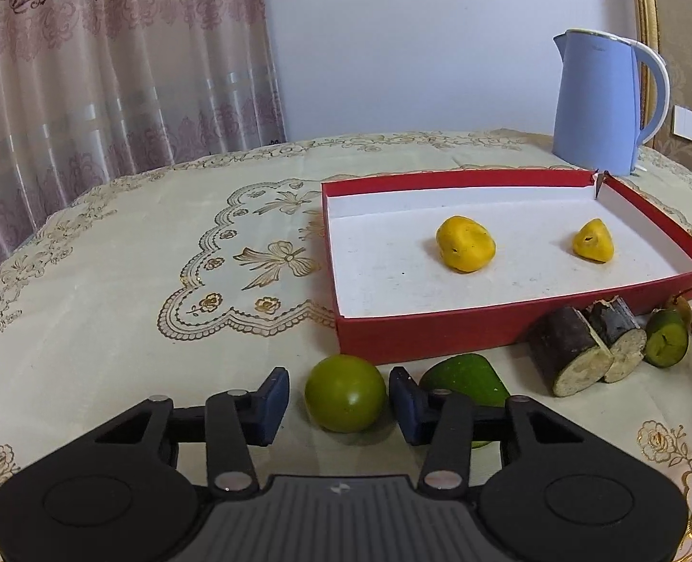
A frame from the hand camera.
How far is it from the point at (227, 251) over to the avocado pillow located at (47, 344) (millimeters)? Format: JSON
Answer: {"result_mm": null}
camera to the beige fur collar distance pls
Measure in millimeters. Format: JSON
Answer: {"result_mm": null}
